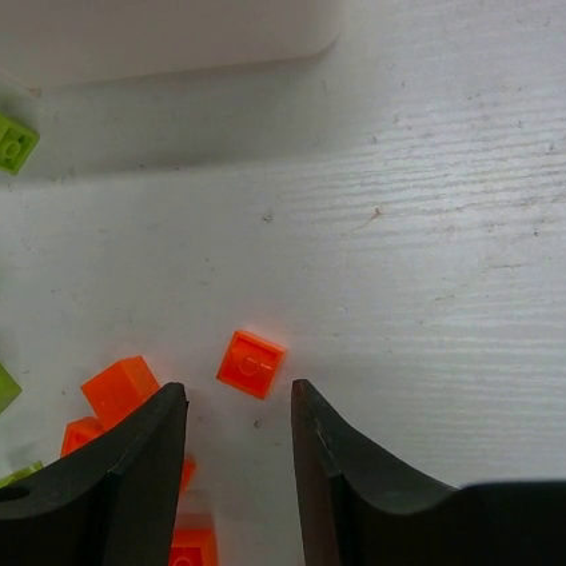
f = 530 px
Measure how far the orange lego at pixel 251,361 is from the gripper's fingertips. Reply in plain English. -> I'd put it at 1.1 centimeters.
